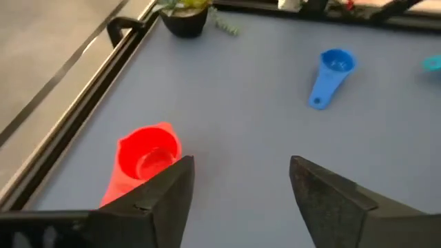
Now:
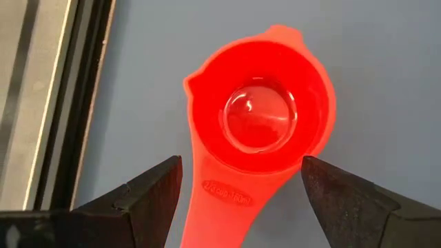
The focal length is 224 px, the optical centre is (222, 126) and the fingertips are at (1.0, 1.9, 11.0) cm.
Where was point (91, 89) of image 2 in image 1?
[68, 142]
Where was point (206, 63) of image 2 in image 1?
[129, 132]
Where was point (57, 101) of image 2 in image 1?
[48, 142]
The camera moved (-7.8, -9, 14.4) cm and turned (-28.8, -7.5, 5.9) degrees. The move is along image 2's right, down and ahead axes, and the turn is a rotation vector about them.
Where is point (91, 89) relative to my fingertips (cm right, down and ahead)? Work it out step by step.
In image 1: (68, 142)
Lens distortion: small
Without the rotation = (68, 142) rotated by (28.8, 7.5, -5.9) degrees = (95, 42)
Disparity in y = 42 − 89 = -47 px
Pixels from centre = 42 − 126 = -84 px
Depth = (focal length × move down − pixels from centre × move ahead) / disparity = (224 × (-9) − (-84) × 14.4) / (-47) = (-2016 − (-1209.6)) / (-47) = -806.4 / (-47) = 17.2 cm
Right of the camera = (x − centre x) × depth / focal length = (91 − 222) × 17.2 / 224 = -10.1 cm
Down from the camera = (y − centre y) × depth / focal length = (89 − 126) × 17.2 / 224 = -2.8 cm
Offset = (right, down, depth) − fingertips = (-10.1, -2.8, 17.2) − (1.0, 1.9, 11.0) = (-11.1, -4.7, 6.2) cm
If I closed now, would that point be between the fingertips? no
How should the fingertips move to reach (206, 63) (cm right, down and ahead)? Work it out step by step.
In image 1: (129, 132)
Lens distortion: small
Without the rotation = (129, 132) rotated by (28.8, 7.5, -5.9) degrees = (149, 23)
Disparity in x = 149 − 206 = -57 px
Pixels from centre = 149 − 222 = -73 px
Depth = (focal length × move right − pixels from centre × move ahead) / disparity = (224 × (-7.8) − (-73) × 14.4) / (-57) = (-1747.2 − (-1051.2)) / (-57) = -696 / (-57) = 12.2 cm
Right of the camera = (x − centre x) × depth / focal length = (206 − 222) × 12.2 / 224 = -0.9 cm
Down from the camera = (y − centre y) × depth / focal length = (63 − 126) × 12.2 / 224 = -3.4 cm
Offset = (right, down, depth) − fingertips = (-0.9, -3.4, 12.2) − (1.0, 1.9, 11.0) = (-1.9, -5.3, 1.2) cm
If I closed now, would that point be between the fingertips? no
